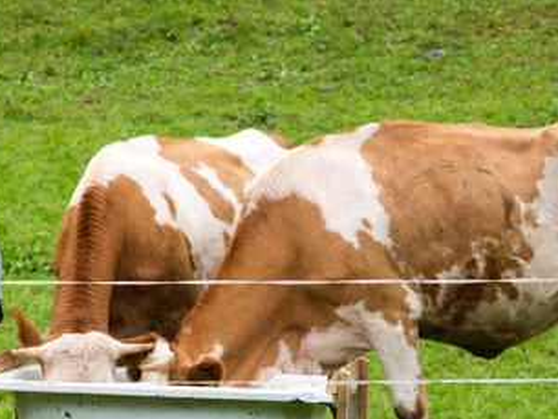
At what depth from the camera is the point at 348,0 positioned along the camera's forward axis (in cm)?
4616

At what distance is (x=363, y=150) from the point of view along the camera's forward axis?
1761 cm

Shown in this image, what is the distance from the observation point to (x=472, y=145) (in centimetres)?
1818

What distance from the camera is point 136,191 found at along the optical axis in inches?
785

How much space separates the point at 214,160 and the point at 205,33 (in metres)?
22.5

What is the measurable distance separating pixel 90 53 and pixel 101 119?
19.8 ft

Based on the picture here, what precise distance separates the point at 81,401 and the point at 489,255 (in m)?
3.28

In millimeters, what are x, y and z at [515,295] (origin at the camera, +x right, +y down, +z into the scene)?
(1342, 489, 17768)

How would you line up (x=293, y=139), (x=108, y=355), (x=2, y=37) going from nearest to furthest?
(x=108, y=355)
(x=293, y=139)
(x=2, y=37)

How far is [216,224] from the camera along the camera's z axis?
68.2 feet

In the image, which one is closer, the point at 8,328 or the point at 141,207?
the point at 141,207

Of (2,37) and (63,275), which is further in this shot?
(2,37)

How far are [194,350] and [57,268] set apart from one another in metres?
3.52

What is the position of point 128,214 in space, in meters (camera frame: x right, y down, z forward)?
(-0.94, 0.03, 19.49)

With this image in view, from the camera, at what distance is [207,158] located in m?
21.9

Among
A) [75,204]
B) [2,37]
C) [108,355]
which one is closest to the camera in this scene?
[108,355]

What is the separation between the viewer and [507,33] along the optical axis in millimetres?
43650

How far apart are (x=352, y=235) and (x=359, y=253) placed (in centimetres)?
12

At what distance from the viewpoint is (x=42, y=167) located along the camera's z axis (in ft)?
109

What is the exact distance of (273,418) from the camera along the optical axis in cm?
1485

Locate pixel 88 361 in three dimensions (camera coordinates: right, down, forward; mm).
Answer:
(-972, 775, 15916)

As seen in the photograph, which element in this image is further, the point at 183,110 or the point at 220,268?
the point at 183,110

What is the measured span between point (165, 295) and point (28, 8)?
2655cm
